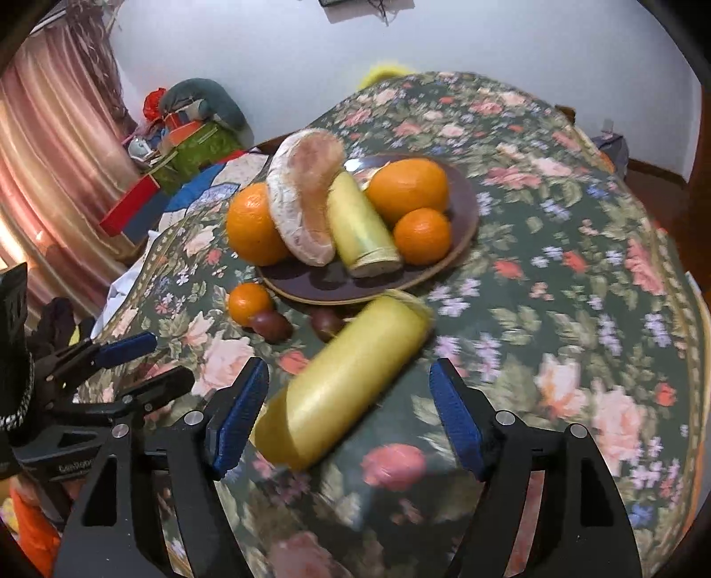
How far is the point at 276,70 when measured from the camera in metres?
1.07

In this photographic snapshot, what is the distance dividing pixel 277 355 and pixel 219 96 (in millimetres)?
1674

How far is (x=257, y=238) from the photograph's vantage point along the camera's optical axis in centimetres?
17.9

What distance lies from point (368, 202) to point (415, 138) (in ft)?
0.81

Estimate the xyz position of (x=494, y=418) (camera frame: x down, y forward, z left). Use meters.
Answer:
(0.038, 0.070, -0.045)

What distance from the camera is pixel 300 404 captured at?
117 millimetres

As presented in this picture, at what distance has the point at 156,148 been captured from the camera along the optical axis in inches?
47.38

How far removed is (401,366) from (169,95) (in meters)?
1.90

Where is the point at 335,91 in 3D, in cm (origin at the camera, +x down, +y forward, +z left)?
(-106.5, 115.4, 6.4)

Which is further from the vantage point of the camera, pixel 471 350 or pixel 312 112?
pixel 312 112

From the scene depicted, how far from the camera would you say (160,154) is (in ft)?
3.85

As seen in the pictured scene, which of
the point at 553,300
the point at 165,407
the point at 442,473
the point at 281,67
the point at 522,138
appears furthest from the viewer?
the point at 281,67

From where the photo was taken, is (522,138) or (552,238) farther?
(522,138)

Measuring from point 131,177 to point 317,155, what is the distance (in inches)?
71.05

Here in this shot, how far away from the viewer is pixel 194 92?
1068mm

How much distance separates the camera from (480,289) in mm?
154

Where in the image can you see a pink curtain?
(45,178)

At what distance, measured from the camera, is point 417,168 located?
175mm
